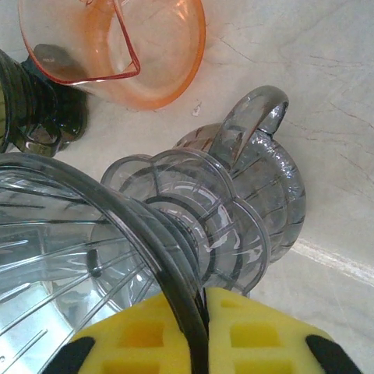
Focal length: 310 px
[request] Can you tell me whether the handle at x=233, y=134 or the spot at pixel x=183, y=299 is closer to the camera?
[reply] Closer: the spot at pixel x=183, y=299
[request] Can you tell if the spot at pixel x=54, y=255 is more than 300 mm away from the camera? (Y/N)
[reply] N
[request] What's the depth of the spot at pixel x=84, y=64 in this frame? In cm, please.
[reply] Maybe 24.9 cm.
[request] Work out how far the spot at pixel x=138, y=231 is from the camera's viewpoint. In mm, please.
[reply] I'd say 70 mm.
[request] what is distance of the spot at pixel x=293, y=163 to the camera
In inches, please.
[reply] It's 7.6 in away.
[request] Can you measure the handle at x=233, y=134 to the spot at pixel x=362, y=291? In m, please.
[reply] It comes to 0.153 m.
